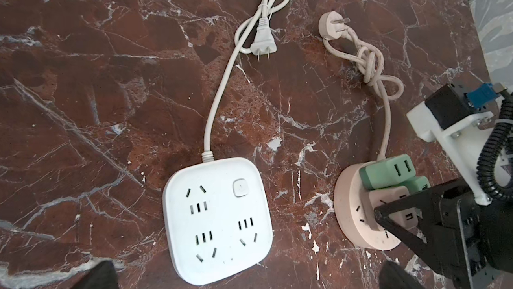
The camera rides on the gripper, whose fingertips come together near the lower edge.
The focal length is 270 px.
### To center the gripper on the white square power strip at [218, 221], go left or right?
left

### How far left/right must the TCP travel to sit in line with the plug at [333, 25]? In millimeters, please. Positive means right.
122

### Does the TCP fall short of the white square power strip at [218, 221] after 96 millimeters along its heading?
yep

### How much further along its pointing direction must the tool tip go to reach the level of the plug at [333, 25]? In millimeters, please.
337

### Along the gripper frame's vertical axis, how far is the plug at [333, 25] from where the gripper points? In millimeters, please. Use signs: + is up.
39

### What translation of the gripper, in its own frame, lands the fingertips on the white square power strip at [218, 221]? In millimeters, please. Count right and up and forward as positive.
[-29, -95, 123]

